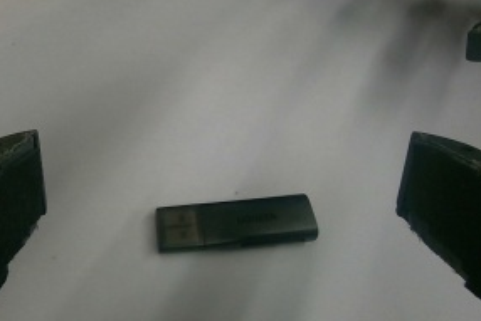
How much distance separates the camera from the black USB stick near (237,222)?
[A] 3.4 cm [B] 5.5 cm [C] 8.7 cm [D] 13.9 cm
D
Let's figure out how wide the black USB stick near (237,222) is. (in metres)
0.017 m
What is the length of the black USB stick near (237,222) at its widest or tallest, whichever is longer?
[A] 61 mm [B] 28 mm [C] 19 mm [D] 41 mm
A
